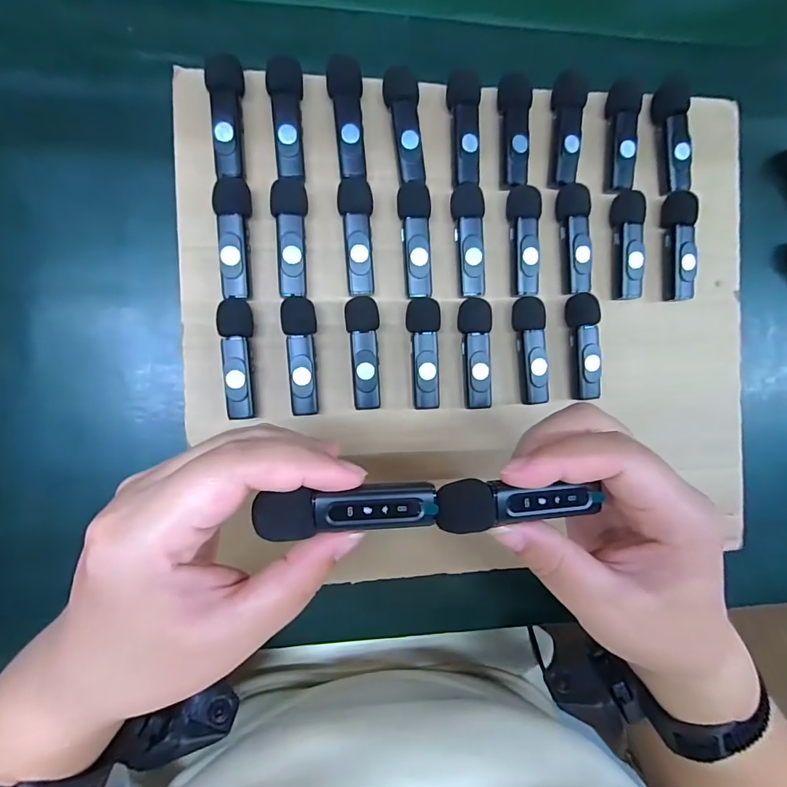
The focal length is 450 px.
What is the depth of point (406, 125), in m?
0.25
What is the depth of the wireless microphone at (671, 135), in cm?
27.7
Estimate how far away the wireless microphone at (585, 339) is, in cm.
27.6
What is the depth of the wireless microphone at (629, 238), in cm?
27.6
